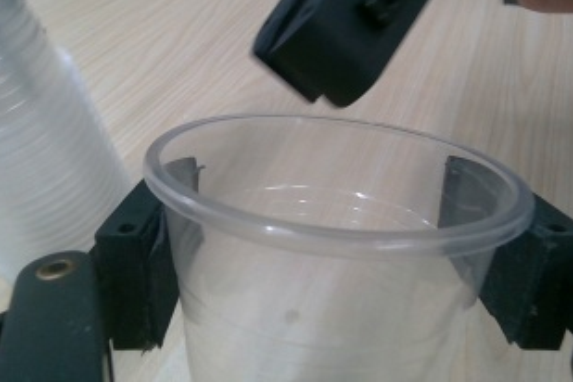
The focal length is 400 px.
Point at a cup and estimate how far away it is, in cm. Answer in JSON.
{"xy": [342, 217], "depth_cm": 12.9}
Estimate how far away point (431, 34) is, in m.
0.35
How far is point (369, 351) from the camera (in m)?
0.06
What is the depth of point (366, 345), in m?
0.06
